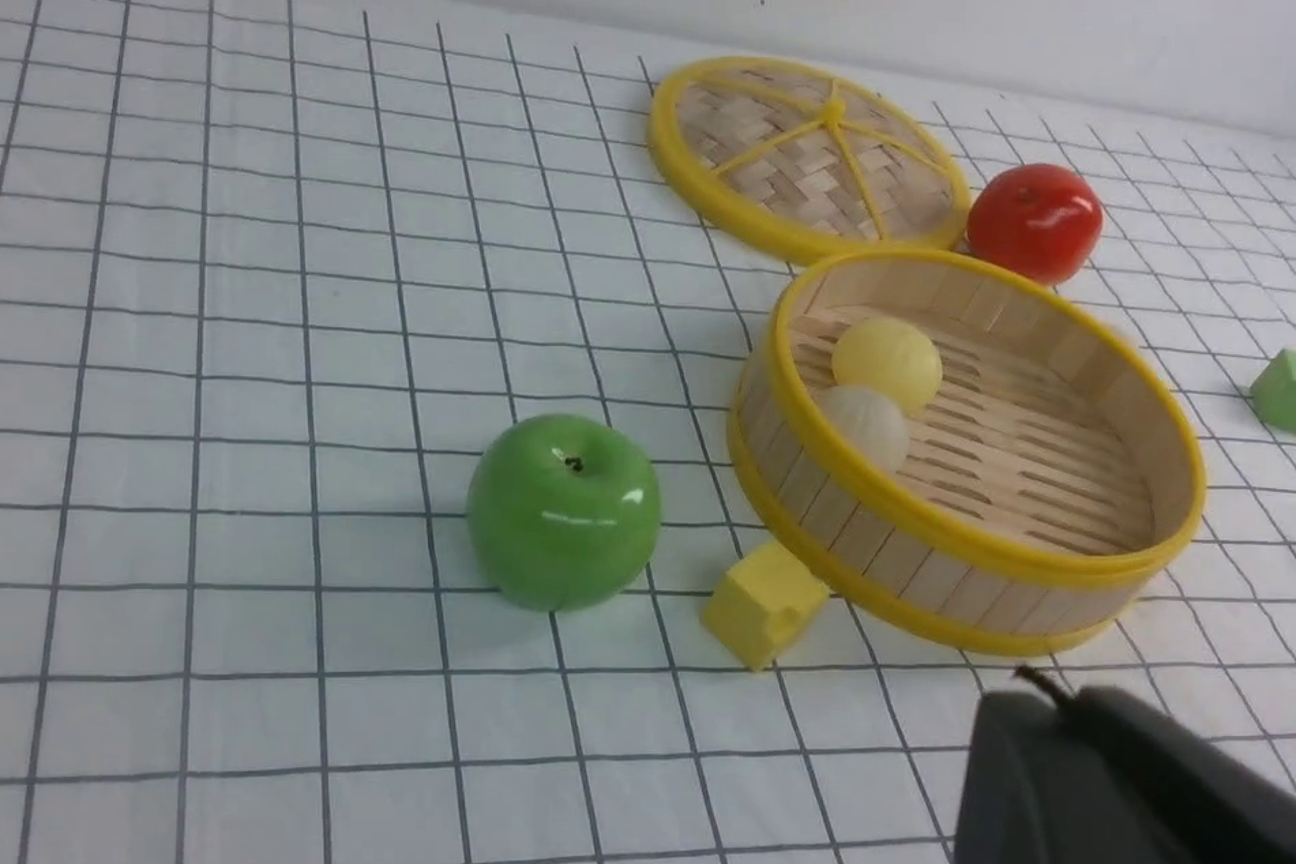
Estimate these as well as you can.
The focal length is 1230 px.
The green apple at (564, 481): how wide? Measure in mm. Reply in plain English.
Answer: The green apple at (564, 481) has a width of 77mm.
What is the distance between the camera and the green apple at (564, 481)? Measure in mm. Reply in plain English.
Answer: The green apple at (564, 481) lies at roughly 476mm from the camera.
